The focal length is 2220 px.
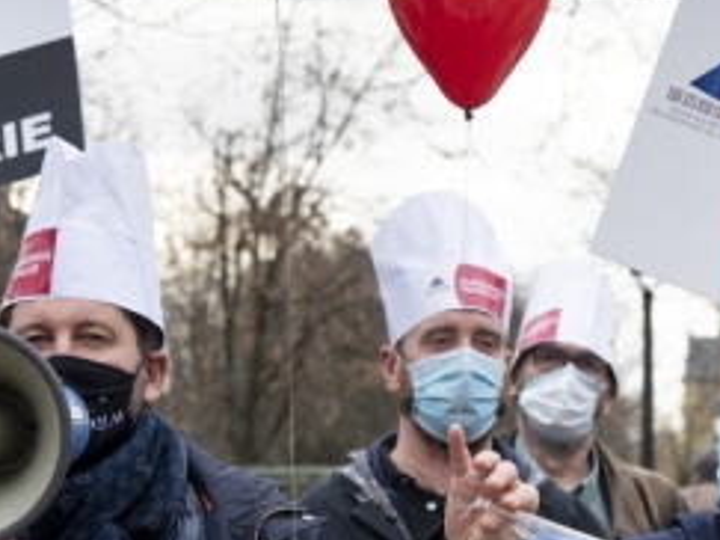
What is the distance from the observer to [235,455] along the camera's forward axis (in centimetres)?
3177

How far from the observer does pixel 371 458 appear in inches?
209

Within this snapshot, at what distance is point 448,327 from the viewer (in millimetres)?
5516

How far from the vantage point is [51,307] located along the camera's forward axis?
3.77 m

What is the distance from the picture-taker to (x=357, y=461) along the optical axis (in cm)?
528

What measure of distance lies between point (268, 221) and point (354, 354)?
7.88 metres

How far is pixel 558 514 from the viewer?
512cm

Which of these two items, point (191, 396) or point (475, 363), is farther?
point (191, 396)

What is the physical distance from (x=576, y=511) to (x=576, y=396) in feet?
3.91

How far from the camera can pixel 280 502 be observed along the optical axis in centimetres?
372

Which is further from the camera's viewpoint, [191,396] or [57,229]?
[191,396]

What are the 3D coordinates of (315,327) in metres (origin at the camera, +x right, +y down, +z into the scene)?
(-0.65, 0.85, 32.72)

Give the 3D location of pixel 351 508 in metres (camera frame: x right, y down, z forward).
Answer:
(-0.02, 0.55, 5.16)

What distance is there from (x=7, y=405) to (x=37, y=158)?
2.45 metres

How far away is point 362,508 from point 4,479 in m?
1.94

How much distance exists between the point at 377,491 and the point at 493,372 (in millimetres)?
520

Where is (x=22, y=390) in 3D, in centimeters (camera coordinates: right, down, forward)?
(-49, 18, 331)

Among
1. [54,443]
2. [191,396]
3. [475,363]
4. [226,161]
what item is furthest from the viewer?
[191,396]

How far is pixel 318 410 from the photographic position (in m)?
38.7

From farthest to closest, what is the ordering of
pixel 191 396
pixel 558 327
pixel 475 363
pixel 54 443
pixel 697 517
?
pixel 191 396 > pixel 558 327 > pixel 475 363 > pixel 697 517 > pixel 54 443

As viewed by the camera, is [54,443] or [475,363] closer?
[54,443]

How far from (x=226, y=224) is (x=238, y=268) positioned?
130 centimetres

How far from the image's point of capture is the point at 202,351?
36279 millimetres
